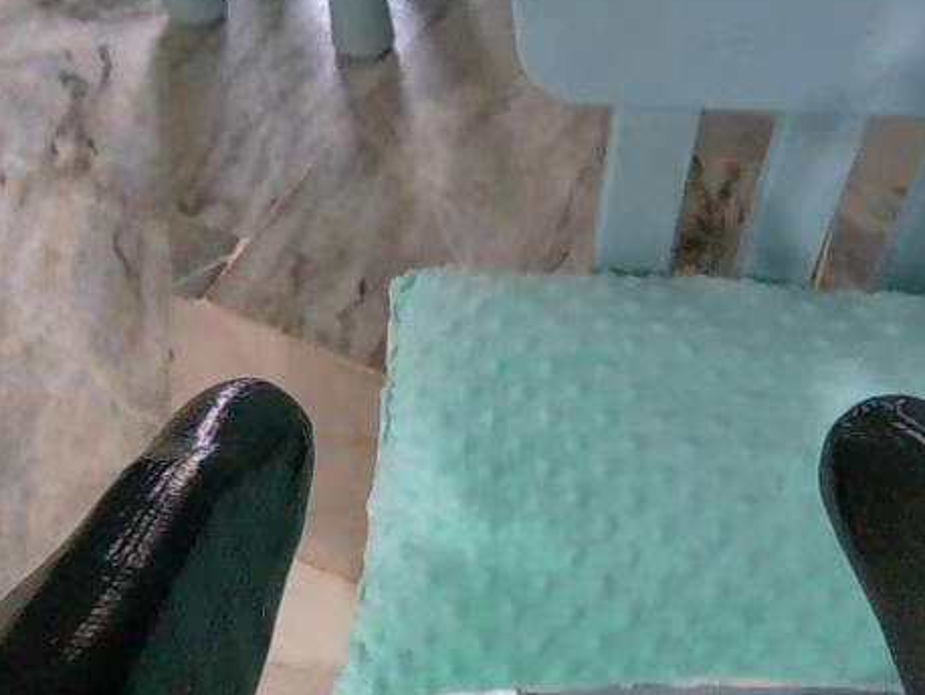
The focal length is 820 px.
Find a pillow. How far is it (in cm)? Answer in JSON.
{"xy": [734, 493], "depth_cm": 40.3}
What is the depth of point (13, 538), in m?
0.761
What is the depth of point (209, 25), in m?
1.104
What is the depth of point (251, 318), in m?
0.883
